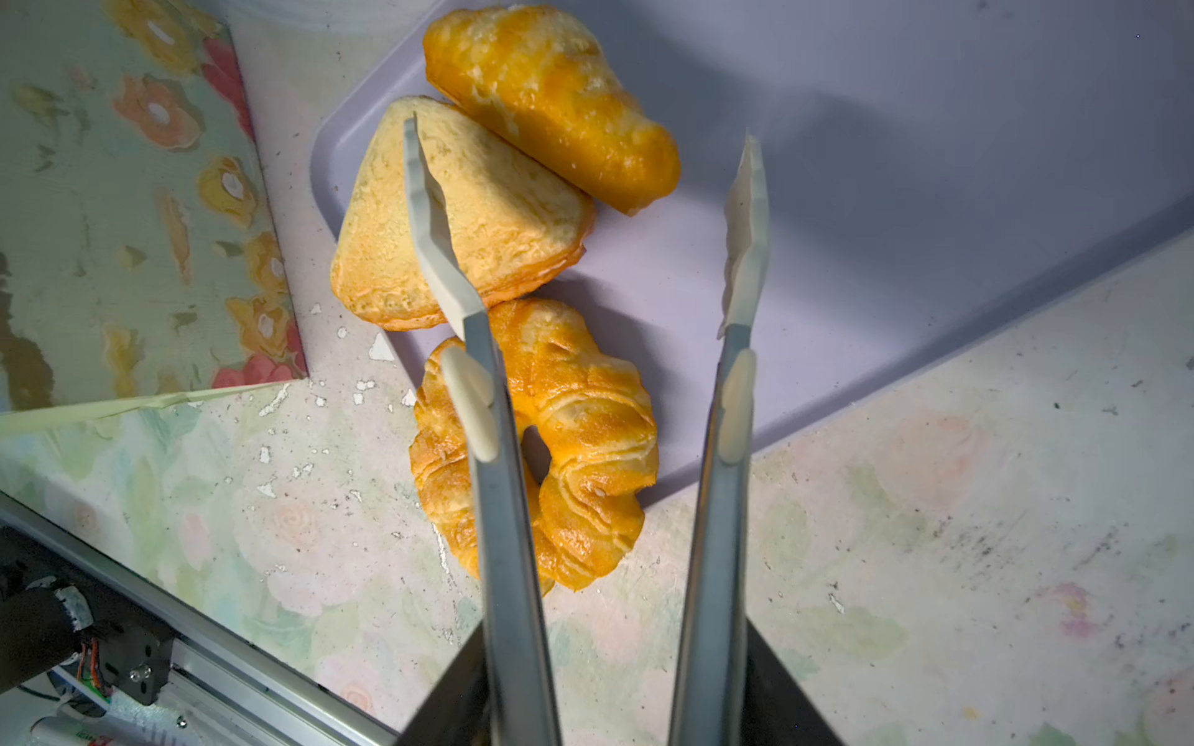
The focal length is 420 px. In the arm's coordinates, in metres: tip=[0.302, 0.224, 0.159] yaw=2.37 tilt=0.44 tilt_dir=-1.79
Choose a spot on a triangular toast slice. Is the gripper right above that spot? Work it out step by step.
Triangular toast slice: pixel (517, 225)
Spot straight below the gripper: (658, 477)
Gap right in the picture ≈ -0.058 m
Gap up in the picture ≈ 0.107 m
Picture right, in the arm's axes = (cos(yaw), sin(yaw)) = (cos(2.37), sin(2.37)) = (-0.717, 0.697)
Picture up, in the arm's axes = (-sin(yaw), cos(yaw)) = (-0.697, -0.717)
Move = gap right × picture right + gap up × picture up = -0.058 × (-0.717, 0.697) + 0.107 × (-0.697, -0.717) = (-0.033, -0.117) m
Goal = tip + move = (0.302, 0.224) + (-0.033, -0.117) = (0.269, 0.107) m
Distance to move = √((-0.033)² + (-0.117)²) = 0.122 m
Lined up (within 0.02 m)? 0.122 ≥ 0.02, so no
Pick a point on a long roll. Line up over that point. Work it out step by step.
Long roll: pixel (549, 97)
Spot straight below the gripper: (658, 477)
Gap right in the picture ≈ -0.036 m
Gap up in the picture ≈ 0.143 m
Picture right, in the arm's axes = (cos(yaw), sin(yaw)) = (cos(2.37), sin(2.37)) = (-0.717, 0.697)
Picture up, in the arm's axes = (-sin(yaw), cos(yaw)) = (-0.697, -0.717)
Move = gap right × picture right + gap up × picture up = -0.036 × (-0.717, 0.697) + 0.143 × (-0.697, -0.717) = (-0.074, -0.128) m
Goal = tip + move = (0.302, 0.224) + (-0.074, -0.128) = (0.228, 0.096) m
Distance to move = √((-0.074)² + (-0.128)²) = 0.148 m
Lined up already (within 0.02 m)? 0.148 ≥ 0.02, so no
